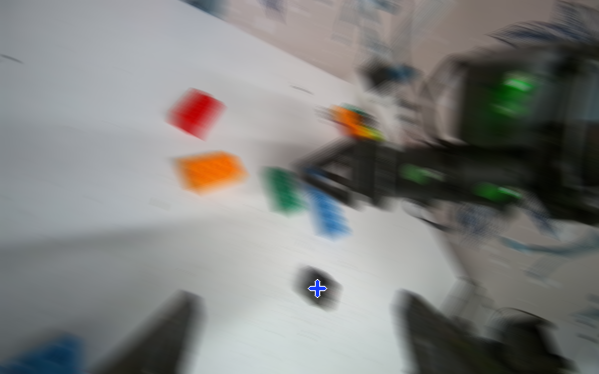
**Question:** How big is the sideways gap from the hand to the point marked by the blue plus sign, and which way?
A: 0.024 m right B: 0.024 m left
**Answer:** A

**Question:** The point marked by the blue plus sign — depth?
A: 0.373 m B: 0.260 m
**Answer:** B

